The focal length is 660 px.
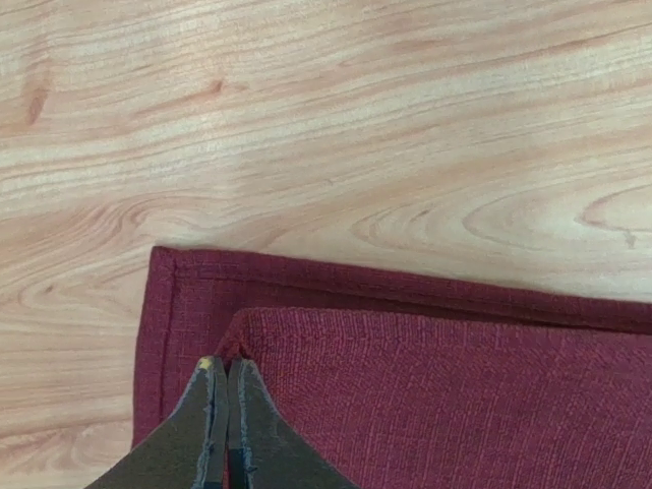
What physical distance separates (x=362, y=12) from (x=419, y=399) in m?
0.114

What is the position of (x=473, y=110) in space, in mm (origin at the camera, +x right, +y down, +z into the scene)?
(40, -37, 195)

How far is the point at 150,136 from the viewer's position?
20.3 cm

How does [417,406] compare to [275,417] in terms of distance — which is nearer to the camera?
[275,417]

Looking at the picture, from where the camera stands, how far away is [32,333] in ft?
0.692

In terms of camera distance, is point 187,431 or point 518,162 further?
point 518,162

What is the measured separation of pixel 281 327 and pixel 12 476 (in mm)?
113

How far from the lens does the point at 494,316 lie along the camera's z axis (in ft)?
0.657

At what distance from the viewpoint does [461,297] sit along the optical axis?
0.199 m

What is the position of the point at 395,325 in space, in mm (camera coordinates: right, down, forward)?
(20, 25, 201)

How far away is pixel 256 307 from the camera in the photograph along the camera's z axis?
20.4 centimetres

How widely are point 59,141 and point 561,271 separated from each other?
157 millimetres

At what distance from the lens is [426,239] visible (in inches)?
7.84

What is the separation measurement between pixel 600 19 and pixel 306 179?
0.289ft

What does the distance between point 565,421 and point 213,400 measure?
126mm

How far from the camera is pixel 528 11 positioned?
0.192 metres

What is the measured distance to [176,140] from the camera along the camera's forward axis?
0.663 feet

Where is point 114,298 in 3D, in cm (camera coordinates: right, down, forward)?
(-6.9, 1.7, 20.8)

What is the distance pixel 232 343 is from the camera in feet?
0.667
